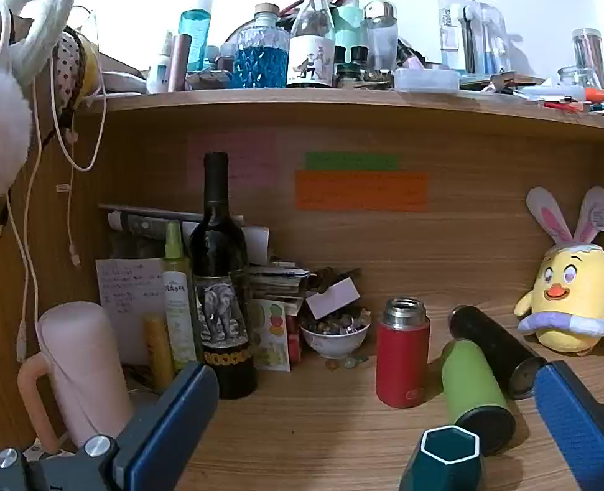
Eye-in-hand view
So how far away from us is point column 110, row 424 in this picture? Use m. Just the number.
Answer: 0.311
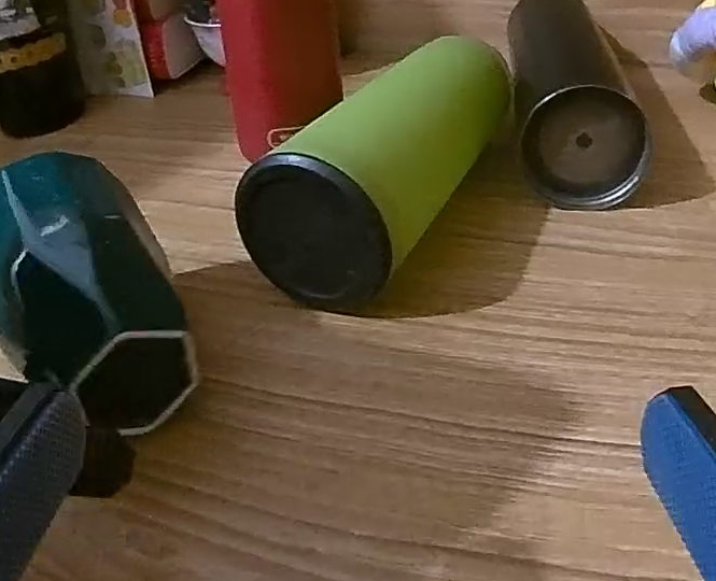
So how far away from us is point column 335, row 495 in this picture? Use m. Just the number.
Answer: 0.187
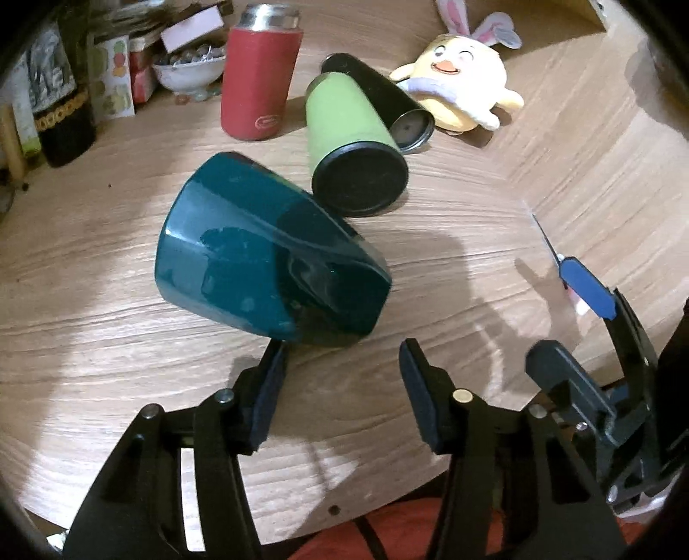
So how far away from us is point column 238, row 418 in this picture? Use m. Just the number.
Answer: 0.067
